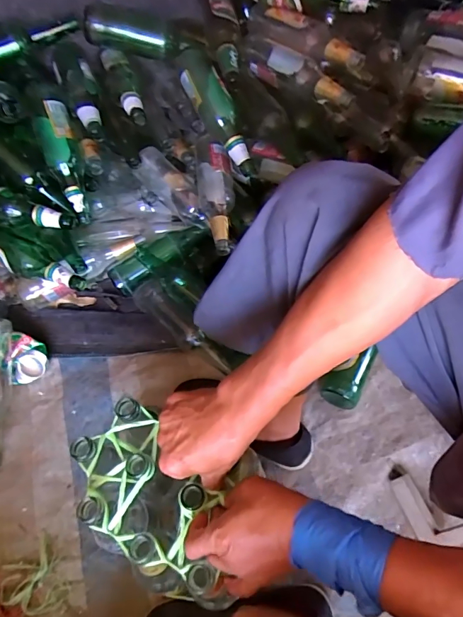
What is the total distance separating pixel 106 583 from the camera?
0.609m

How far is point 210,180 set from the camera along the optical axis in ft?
2.691

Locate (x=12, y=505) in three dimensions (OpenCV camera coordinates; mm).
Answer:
(-361, 324, 669)

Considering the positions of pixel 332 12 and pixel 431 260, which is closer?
pixel 431 260

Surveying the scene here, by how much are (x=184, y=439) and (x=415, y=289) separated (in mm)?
245

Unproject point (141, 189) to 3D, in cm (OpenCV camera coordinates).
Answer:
(-17.2, -22.7, 77.3)

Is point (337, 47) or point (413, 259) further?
point (337, 47)

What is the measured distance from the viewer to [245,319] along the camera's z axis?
19.02 inches

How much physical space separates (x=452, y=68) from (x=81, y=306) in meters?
0.824

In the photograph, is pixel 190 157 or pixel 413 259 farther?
pixel 190 157

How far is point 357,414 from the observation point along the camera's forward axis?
0.715 meters

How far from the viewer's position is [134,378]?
76.5 cm

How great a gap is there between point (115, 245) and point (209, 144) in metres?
0.268

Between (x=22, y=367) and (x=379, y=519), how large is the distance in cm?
66.4

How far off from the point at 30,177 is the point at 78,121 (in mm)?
135

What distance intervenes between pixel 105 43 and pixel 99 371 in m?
0.622

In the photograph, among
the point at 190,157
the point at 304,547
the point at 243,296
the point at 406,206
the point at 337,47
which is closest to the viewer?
the point at 406,206

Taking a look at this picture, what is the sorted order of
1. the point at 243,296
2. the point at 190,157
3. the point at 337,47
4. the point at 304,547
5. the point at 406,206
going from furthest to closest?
the point at 190,157, the point at 337,47, the point at 243,296, the point at 304,547, the point at 406,206

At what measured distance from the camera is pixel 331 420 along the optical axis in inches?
28.10

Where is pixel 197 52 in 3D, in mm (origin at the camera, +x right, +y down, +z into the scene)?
(-62, -464, 737)

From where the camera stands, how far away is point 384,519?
0.633 meters

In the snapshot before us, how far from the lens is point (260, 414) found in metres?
0.366

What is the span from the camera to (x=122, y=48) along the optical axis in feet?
2.536
